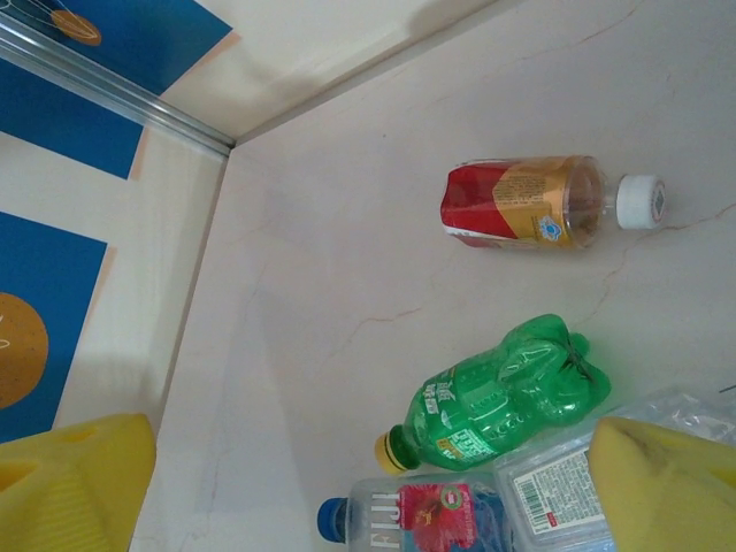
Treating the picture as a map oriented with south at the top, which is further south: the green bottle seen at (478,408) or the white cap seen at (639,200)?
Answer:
The white cap.
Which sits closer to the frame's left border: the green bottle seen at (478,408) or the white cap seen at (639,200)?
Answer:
The green bottle.
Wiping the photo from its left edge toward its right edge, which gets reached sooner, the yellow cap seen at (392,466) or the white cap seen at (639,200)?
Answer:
The yellow cap.
